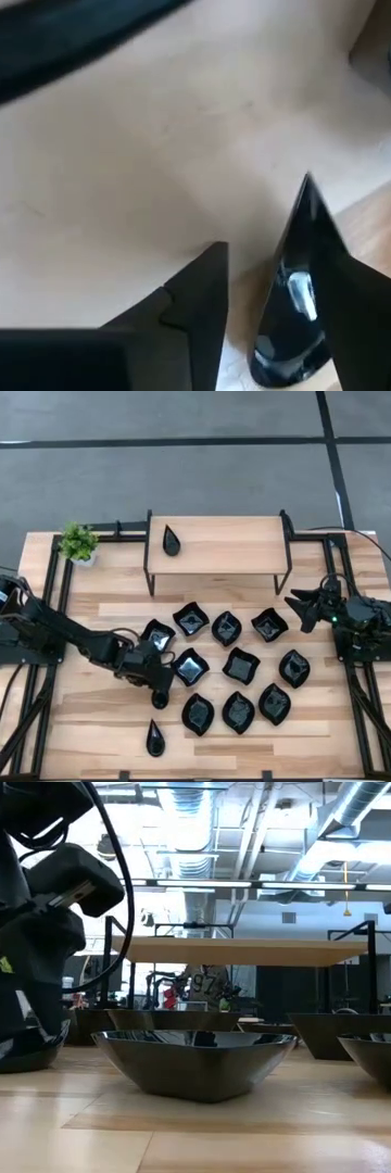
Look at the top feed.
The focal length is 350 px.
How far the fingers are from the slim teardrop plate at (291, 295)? Around 1.4 centimetres.
